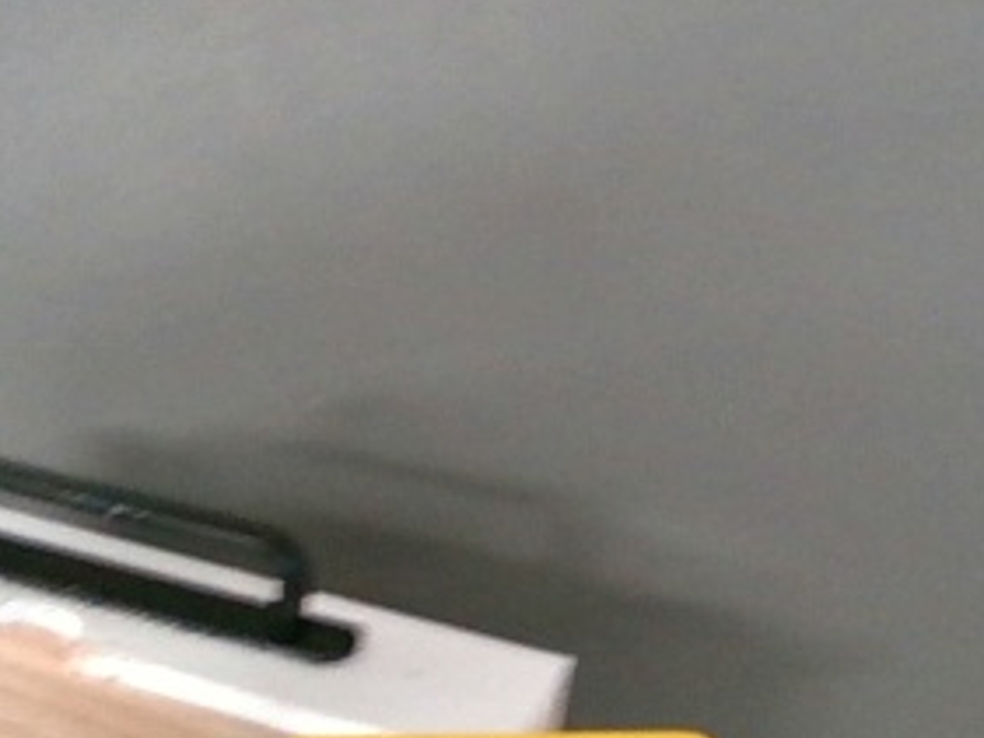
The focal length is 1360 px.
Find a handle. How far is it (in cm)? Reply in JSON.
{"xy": [110, 512], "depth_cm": 43.0}
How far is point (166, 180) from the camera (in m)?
0.55
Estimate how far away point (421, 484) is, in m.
0.56
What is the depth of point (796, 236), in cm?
50.3
